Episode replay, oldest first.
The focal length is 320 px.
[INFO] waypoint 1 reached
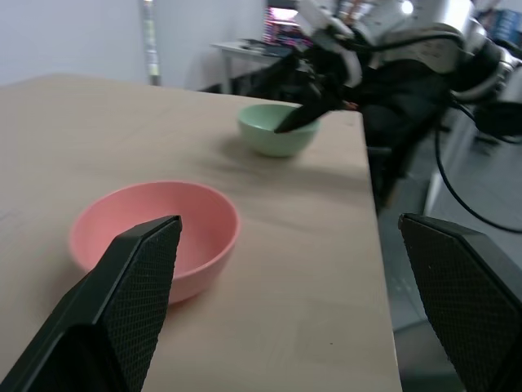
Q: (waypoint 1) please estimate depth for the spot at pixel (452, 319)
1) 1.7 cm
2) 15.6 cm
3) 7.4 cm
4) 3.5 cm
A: 3)
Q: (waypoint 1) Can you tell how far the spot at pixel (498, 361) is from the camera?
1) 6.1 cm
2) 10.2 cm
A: 1)
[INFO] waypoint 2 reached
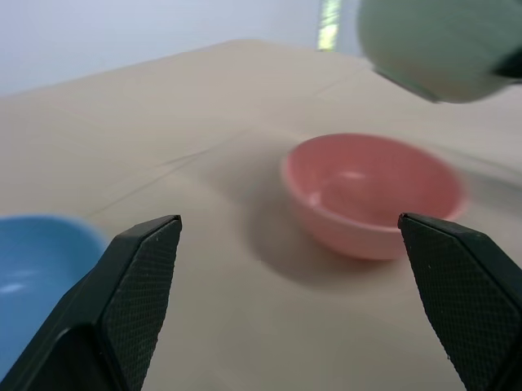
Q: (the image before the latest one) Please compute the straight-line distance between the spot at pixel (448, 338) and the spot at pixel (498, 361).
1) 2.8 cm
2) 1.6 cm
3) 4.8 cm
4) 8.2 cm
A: 2)
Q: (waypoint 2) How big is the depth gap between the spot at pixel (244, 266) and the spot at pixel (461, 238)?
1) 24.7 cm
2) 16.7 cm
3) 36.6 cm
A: 2)
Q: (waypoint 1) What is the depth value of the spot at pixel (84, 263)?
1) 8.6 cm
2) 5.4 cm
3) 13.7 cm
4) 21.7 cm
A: 4)
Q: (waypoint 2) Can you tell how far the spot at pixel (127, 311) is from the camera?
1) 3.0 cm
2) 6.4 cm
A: 2)
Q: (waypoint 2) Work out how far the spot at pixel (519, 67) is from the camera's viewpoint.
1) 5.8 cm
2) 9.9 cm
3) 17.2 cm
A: 3)
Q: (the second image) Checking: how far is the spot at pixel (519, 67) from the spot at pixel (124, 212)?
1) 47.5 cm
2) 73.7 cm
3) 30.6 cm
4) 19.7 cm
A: 3)
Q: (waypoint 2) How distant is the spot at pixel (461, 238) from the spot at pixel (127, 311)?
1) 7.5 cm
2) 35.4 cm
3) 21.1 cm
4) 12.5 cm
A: 1)
